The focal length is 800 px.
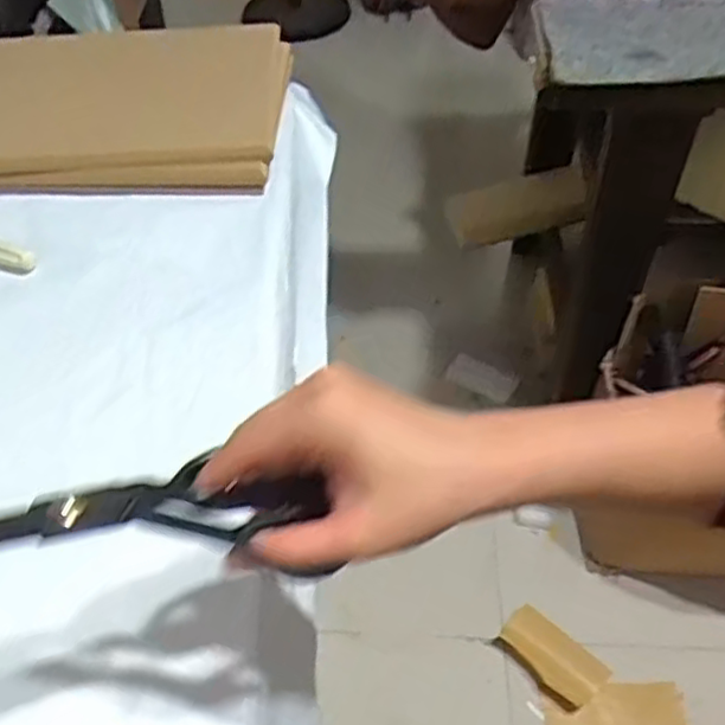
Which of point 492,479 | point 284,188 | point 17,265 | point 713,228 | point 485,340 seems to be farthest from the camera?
point 485,340

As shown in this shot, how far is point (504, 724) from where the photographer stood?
1.09 m

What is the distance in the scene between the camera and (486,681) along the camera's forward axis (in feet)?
3.70

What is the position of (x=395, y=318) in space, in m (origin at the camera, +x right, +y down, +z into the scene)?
(0.064, -0.089, 1.641)

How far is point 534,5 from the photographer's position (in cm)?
95.5

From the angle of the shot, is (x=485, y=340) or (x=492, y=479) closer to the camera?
(x=492, y=479)

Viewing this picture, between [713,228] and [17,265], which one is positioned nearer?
[17,265]

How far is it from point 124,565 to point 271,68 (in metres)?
0.53

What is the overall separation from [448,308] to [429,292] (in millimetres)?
55

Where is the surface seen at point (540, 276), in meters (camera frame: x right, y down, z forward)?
(0.352, -0.170, 1.641)

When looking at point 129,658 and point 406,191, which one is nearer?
point 129,658

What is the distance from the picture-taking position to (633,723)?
109.8 cm

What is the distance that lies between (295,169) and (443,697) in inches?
29.54

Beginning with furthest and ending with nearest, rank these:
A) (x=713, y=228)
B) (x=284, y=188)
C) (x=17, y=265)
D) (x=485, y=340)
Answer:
(x=485, y=340), (x=713, y=228), (x=284, y=188), (x=17, y=265)

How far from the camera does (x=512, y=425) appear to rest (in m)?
0.38

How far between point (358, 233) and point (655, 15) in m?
1.03

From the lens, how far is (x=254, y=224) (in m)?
0.71

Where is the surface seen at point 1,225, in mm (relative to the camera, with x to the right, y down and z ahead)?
(-324, -123, 698)

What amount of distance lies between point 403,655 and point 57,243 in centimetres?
76.4

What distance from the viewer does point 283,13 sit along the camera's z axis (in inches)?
104.11

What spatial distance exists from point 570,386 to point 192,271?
72.2cm

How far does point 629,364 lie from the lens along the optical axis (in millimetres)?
1204

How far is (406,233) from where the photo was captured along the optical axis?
189.7 cm
